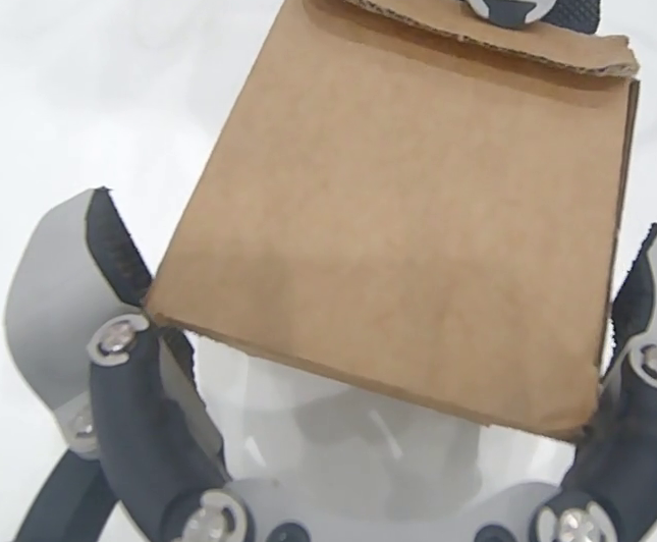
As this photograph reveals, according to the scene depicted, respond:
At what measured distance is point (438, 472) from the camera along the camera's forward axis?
151mm

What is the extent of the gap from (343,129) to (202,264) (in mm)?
37

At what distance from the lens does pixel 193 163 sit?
184 millimetres

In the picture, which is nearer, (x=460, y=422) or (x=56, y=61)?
(x=460, y=422)

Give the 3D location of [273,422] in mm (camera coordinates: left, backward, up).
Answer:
(16, -159, -46)

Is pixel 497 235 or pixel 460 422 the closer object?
pixel 497 235

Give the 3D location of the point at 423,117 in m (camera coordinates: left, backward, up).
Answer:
(-0.019, -0.096, 0.031)

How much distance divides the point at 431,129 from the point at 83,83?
0.534 feet

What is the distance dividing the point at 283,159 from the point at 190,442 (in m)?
0.051

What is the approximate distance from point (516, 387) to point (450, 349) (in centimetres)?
1.3

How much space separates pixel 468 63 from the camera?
9.9 centimetres

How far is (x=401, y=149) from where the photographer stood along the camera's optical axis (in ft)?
0.309

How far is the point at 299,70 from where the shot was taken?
102mm

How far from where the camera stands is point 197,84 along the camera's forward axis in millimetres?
193

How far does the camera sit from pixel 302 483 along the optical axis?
15.4 cm

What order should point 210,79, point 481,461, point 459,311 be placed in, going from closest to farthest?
1. point 459,311
2. point 481,461
3. point 210,79

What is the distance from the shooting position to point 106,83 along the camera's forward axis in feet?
0.643

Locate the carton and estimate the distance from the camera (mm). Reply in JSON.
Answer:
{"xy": [406, 210], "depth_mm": 91}
